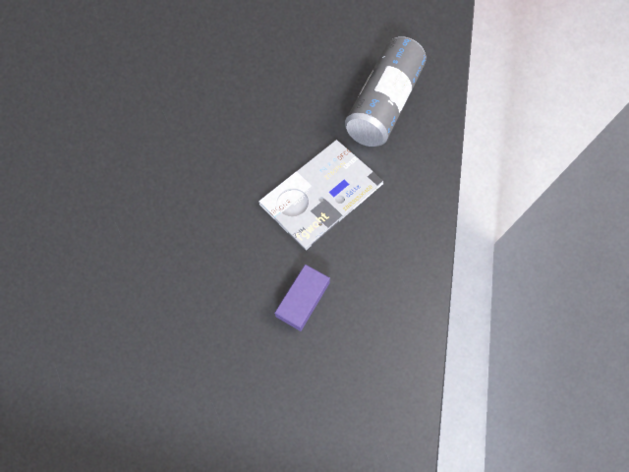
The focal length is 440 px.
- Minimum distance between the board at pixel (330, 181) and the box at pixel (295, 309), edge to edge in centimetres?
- 2 centimetres.
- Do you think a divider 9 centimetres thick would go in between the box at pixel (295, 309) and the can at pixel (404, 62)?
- Yes.
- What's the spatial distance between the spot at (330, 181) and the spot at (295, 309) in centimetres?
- 16 centimetres.
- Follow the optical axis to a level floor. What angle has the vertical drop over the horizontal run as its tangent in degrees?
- 67 deg.
